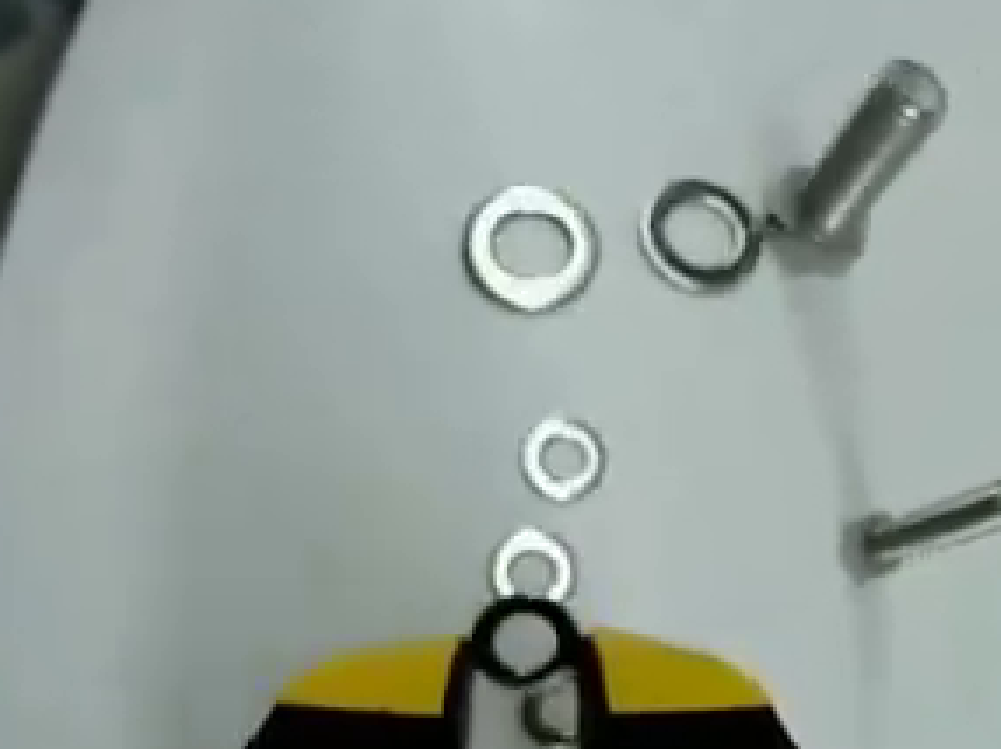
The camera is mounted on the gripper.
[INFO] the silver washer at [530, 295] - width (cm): 3.4
